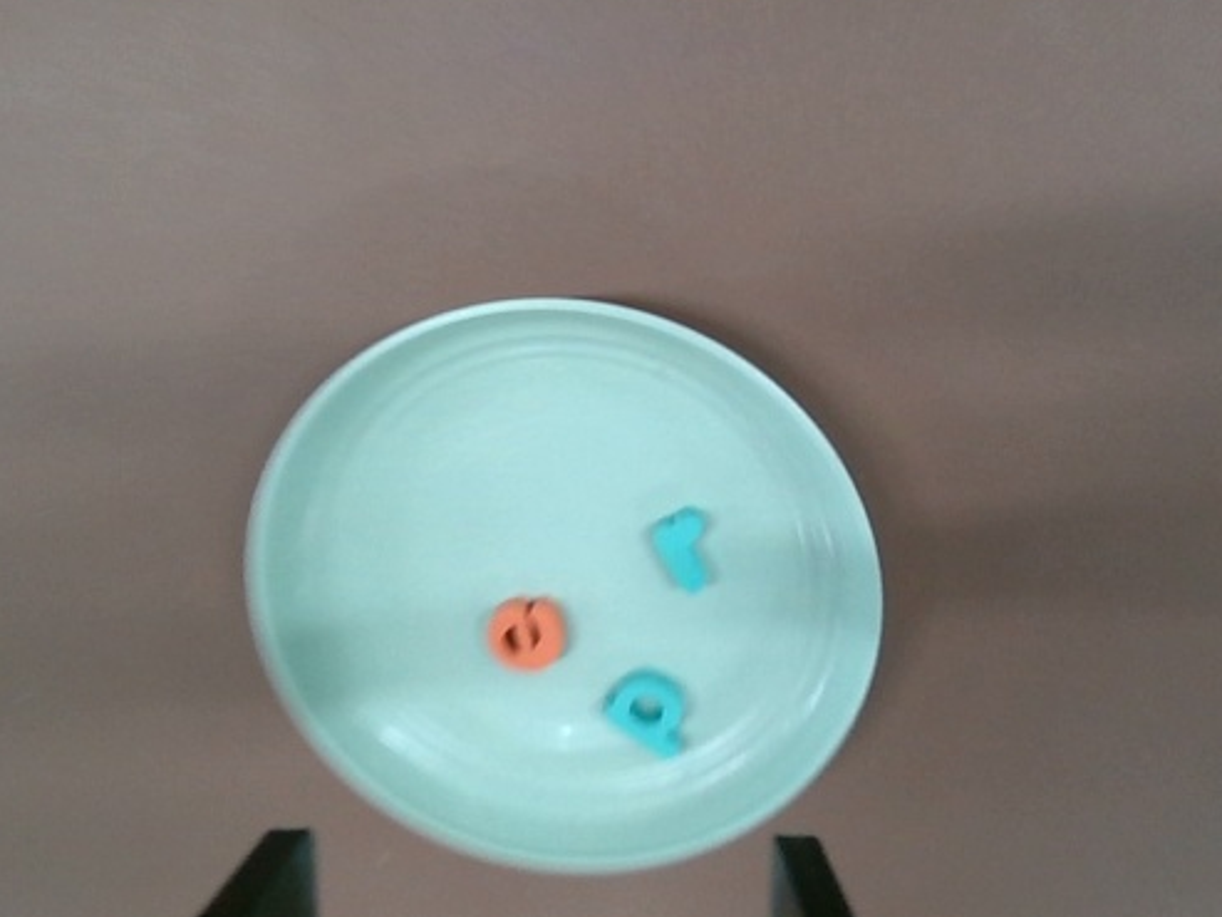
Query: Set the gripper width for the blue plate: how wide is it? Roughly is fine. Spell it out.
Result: twenty centimetres
